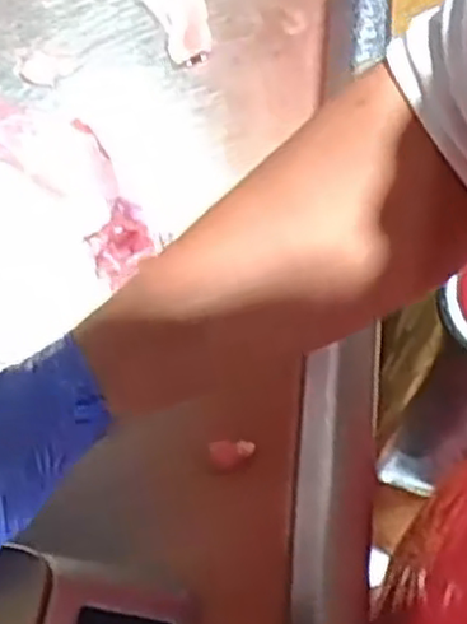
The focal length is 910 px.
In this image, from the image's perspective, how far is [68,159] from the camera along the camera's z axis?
1.862 feet

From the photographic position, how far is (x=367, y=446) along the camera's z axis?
524mm

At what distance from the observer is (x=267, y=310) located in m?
0.377

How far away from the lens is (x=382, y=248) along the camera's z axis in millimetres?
372

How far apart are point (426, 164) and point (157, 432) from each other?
0.303 meters

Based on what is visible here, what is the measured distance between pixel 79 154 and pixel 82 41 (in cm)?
12.0

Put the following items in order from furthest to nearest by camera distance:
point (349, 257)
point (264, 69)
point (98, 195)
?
1. point (264, 69)
2. point (98, 195)
3. point (349, 257)

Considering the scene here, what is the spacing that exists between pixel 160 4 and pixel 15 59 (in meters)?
0.112

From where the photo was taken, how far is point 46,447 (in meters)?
0.365

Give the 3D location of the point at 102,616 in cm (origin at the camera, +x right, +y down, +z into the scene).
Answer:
(-6.6, 15.3, 45.2)

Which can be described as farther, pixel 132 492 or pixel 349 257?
pixel 132 492

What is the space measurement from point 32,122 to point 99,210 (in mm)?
71

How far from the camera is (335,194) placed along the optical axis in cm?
37.5

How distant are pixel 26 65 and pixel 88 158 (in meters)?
0.115

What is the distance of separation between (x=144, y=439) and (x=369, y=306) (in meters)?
0.265

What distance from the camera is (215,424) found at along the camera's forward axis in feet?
2.031

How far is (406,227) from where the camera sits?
37.5 centimetres

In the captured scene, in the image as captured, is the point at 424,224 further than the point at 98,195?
No

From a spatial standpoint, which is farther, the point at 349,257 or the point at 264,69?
the point at 264,69

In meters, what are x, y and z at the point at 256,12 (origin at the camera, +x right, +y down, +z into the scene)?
(0.016, -0.217, 0.664)

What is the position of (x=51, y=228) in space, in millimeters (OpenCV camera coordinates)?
(-113, -52, 562)

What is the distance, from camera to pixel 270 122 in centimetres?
65.0

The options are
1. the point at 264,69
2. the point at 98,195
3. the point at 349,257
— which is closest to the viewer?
the point at 349,257
